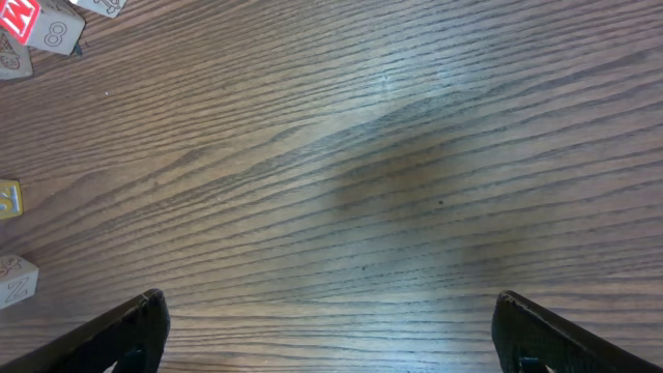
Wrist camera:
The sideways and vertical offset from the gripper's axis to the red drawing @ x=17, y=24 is 204 millimetres to the left and 76 millimetres up.
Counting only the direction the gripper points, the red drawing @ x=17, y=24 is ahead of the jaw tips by 168 millimetres.
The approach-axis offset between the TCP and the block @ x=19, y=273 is 152 millimetres.
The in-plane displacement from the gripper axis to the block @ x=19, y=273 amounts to 262 millimetres to the left and 113 millimetres down.
